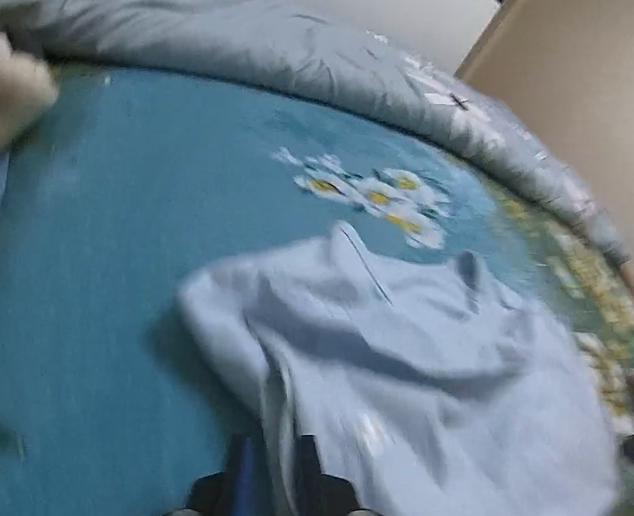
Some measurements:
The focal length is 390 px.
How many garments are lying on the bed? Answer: one
Compute the depth of the teal flowered bed sheet seen at (86, 279) in camera coordinates. Give it in centimeters. Answer: 18.3 cm
In this picture, how far from the camera is point (149, 114)? Give it in centimeters. Answer: 32.8 cm
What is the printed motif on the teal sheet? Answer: flowers
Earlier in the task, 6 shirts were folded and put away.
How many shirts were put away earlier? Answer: 6 shirts
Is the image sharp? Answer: No, it looks somewhat blurry and soft.
How far does the light blue garment seen at (417, 354) lie from the point of view of this shot? Give it in centimeters. Answer: 20.5 cm
